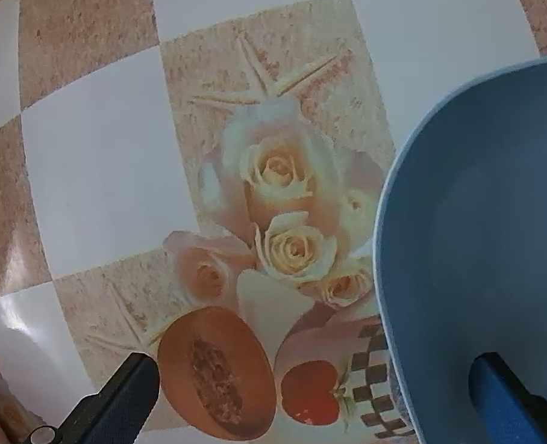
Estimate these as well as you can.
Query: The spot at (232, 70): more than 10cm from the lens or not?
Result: Yes
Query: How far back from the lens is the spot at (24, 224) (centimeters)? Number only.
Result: 14.3
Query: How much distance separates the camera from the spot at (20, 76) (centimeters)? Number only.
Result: 13.8
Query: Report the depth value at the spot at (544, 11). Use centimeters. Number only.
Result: 11.2
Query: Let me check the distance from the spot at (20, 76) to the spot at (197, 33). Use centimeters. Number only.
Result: 9.2
